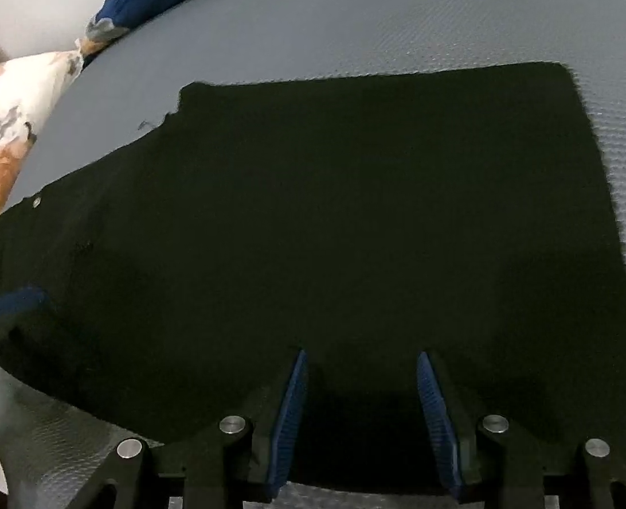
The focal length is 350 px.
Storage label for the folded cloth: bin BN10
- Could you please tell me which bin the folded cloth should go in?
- Bin BN10
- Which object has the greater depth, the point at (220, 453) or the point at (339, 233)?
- The more distant is the point at (339, 233).
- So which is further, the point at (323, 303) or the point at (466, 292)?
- The farther one is the point at (323, 303).
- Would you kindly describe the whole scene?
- A large, dark piece of cloth is laid out fairly flat on a gray textured surface. Black gripper fingers with blue pads and round metal fasteners reach in from the bottom. Some patterned fabric in white, orange and blue is visible in the top left corner.
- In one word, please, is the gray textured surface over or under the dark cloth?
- Under
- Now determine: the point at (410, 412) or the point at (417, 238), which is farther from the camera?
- My answer is the point at (417, 238).
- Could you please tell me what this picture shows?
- A piece of black fabric lies spread out on a gray textured surface, with a gripper's blue-padded fingers at the bottom edge.
